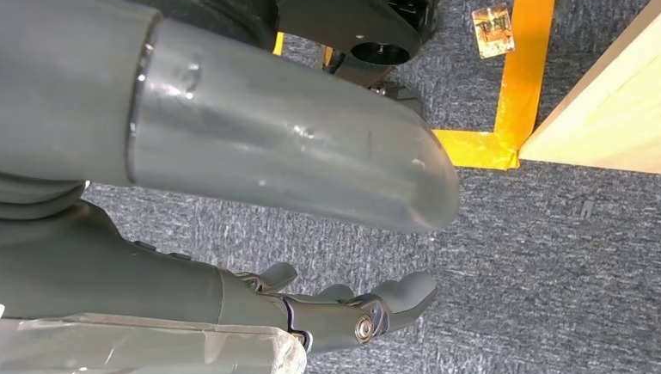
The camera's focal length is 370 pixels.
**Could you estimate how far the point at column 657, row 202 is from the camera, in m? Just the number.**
0.58

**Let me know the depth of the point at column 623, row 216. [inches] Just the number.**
23

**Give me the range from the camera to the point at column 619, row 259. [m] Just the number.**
0.59

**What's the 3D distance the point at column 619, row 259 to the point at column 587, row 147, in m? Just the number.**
0.24

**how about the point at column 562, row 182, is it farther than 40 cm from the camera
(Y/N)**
Y

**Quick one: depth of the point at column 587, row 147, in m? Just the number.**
0.48

